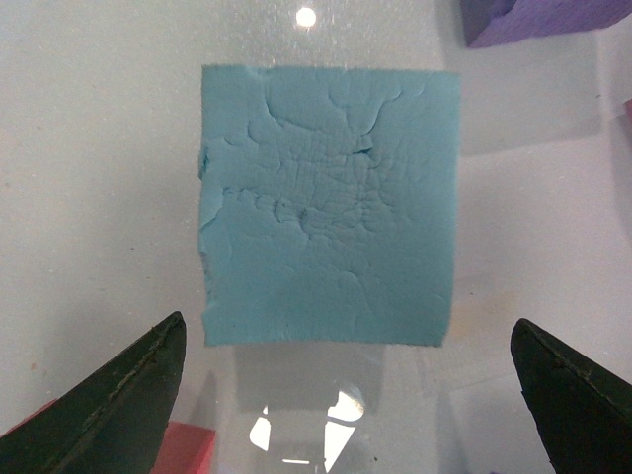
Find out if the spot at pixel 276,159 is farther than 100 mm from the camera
no
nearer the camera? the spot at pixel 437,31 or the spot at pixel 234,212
the spot at pixel 234,212
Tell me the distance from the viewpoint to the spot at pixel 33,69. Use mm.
about 132 mm
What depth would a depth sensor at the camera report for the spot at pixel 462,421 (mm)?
about 136 mm
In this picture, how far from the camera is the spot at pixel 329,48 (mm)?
about 138 mm
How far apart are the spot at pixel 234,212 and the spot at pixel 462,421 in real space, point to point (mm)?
about 112 mm
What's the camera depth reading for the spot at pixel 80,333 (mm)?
about 139 mm
